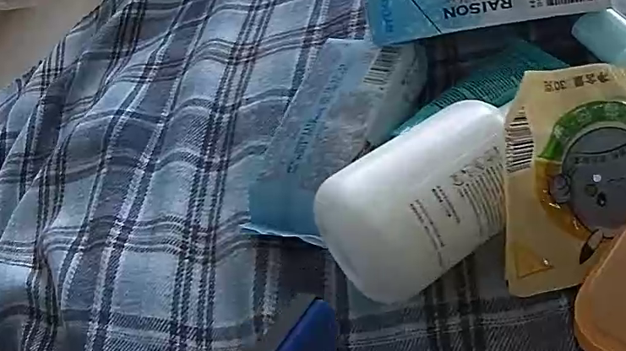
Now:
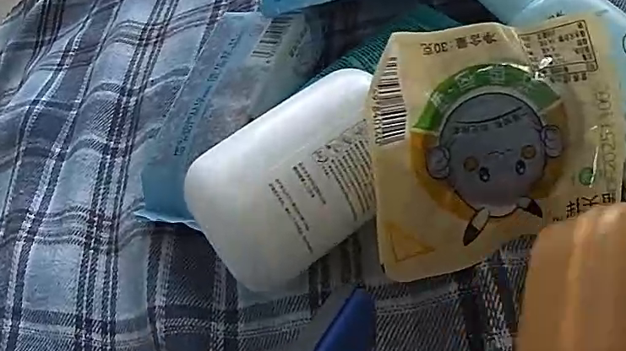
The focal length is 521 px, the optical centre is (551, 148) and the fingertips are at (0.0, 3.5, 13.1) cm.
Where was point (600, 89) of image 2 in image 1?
out of view
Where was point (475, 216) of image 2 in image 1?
[590, 237]
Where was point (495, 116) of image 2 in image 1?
[611, 148]
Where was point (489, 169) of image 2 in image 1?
[606, 195]
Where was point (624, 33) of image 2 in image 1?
out of view
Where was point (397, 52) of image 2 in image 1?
[525, 89]
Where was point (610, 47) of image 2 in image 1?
out of view
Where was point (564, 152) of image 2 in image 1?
out of view
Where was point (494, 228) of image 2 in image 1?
[606, 247]
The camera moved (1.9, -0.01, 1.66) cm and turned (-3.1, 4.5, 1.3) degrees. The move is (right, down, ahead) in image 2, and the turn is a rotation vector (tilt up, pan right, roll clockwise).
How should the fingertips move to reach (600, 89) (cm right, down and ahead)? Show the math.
Same point in image 1: out of view, so can't triangulate
Estimated depth ≈ 13.9 cm
Right of the camera = (x - centre x) * depth / focal length = (600 - 551) * 13.9 / 521 = 1.3 cm
Down from the camera = (y - centre y) * depth / focal length = (89 - 148) * 13.9 / 521 = -1.6 cm
Offset = (right, down, depth) - fingertips = (1.3, -1.6, 13.9) - (0.0, 3.5, 13.1) = (1.3, -5.1, 0.8) cm
Would the fingertips close on that exact spot? no
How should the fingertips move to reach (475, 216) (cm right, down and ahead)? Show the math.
Same point in image 1: (590, 237)
Lens distortion: small
Without the rotation = (590, 237) rotated by (3.1, -4.5, -1.3) degrees = (551, 208)
Parallax in x = 551 - 475 = 76 px
Pixels from centre = 551 - 551 = 0 px
Depth = (focal length * move right - pixels from centre * move ahead) / parallax = (521 * 1.9 - 0 * 1.66) / 76 = (989.9 - 0) / 76 = 989.9 / 76 = 13.0 cm
Right of the camera = (x - centre x) * depth / focal length = (475 - 551) * 13.0 / 521 = -1.9 cm
Down from the camera = (y - centre y) * depth / focal length = (216 - 148) * 13.0 / 521 = 1.7 cm
Offset = (right, down, depth) - fingertips = (-1.9, 1.7, 13.0) - (0.0, 3.5, 13.1) = (-1.9, -1.8, -0.1) cm
Would the fingertips close on that exact spot? maybe
